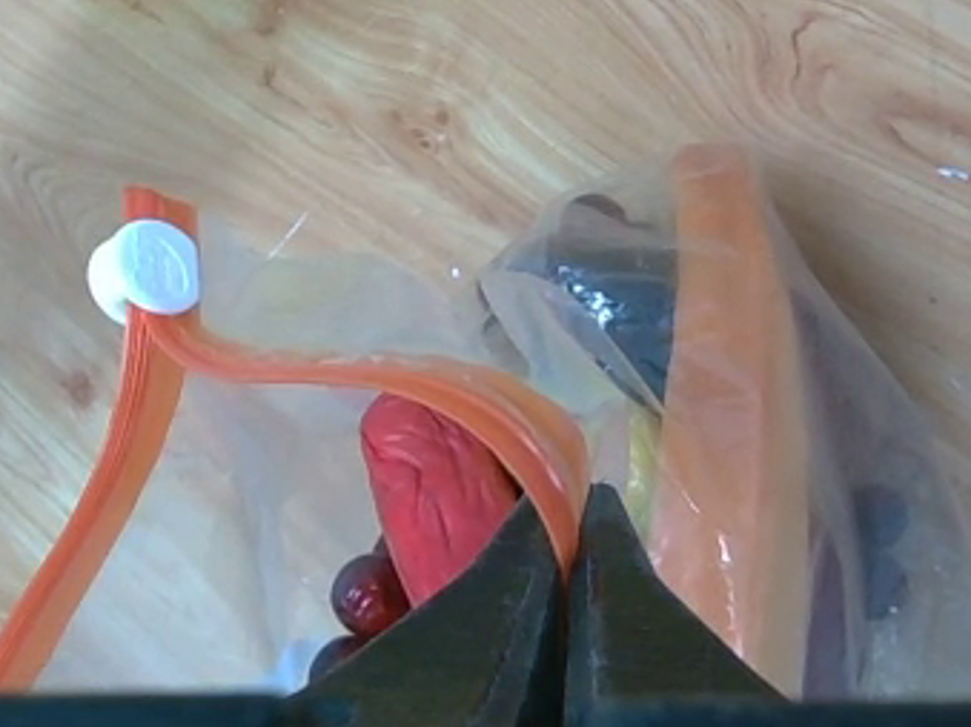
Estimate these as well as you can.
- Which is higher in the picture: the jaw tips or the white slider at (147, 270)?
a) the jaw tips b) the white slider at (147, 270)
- b
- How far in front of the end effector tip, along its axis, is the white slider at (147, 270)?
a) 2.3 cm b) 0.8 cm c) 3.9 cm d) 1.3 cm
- c
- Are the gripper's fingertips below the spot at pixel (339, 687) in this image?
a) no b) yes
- a
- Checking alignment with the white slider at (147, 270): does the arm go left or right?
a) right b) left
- b
